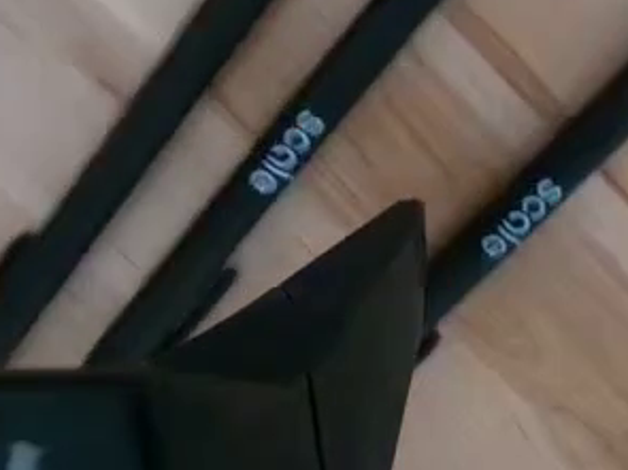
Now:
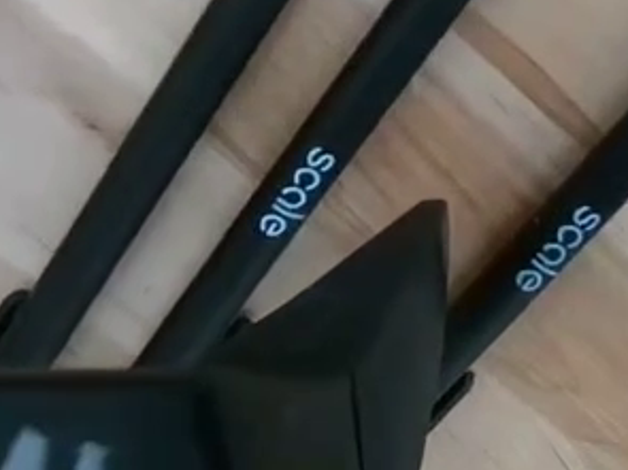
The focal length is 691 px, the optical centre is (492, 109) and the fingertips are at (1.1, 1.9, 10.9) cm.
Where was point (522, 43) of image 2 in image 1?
[498, 27]
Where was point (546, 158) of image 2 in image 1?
[515, 133]
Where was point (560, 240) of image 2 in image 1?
[525, 209]
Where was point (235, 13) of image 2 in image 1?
out of view
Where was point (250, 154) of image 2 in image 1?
[245, 116]
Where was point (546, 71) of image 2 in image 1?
[518, 53]
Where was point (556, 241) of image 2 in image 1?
[521, 210]
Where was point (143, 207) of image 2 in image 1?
[145, 160]
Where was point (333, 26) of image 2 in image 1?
[328, 3]
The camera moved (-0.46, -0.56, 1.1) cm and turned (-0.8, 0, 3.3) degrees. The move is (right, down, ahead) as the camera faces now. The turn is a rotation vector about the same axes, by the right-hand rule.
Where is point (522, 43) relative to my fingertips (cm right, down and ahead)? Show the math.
Same point in image 1: (498, 27)
Lens distortion: small
Without the rotation = (498, 27) rotated by (0.8, 0, -3.3) degrees = (493, 17)
Parallax in x = 493 - 522 = -29 px
Pixels from centre = 493 - 492 = 1 px
Depth = (focal length × move right - pixels from centre × move ahead) / parallax = (691 × (-0.46) - 1 × 1.1) / (-29) = (-317.86 - 1.1) / (-29) = -318.96 / (-29) = 11.0 cm
Right of the camera = (x - centre x) × depth / focal length = (522 - 492) × 11.0 / 691 = 0.5 cm
Down from the camera = (y - centre y) × depth / focal length = (43 - 109) × 11.0 / 691 = -1.1 cm
From the fingertips = (right, down, depth) - fingertips = (0.5, -1.1, 11.0) - (1.1, 1.9, 10.9) = (-0.6, -3.0, 0.1) cm
Between the fingers? no
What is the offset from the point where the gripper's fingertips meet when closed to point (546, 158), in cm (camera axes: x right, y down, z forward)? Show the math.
Same point in image 1: (515, 133)
Lens distortion: small
Without the rotation = (515, 133) rotated by (0.8, 0, -3.3) degrees = (516, 122)
Parallax in y = 122 - 158 = -36 px
Pixels from centre = 122 - 109 = 13 px
Depth = (focal length × move down - pixels from centre × move ahead) / parallax = (691 × (-0.56) - 13 × 1.1) / (-36) = (-386.96 - 14.3) / (-36) = -401.26 / (-36) = 11.1 cm
Right of the camera = (x - centre x) × depth / focal length = (546 - 492) × 11.1 / 691 = 0.9 cm
Down from the camera = (y - centre y) × depth / focal length = (158 - 109) × 11.1 / 691 = 0.8 cm
From the fingertips = (right, down, depth) - fingertips = (0.9, 0.8, 11.1) - (1.1, 1.9, 10.9) = (-0.2, -1.1, 0.2) cm
Between the fingers? maybe
